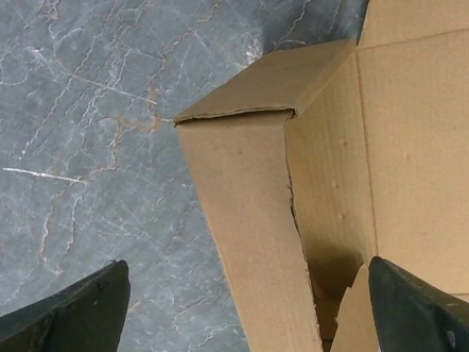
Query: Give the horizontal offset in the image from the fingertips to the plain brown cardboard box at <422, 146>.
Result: right: 3.9 in
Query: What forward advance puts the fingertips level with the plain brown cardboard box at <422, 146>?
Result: 3.9 in
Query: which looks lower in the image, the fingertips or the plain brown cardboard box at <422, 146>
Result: the fingertips
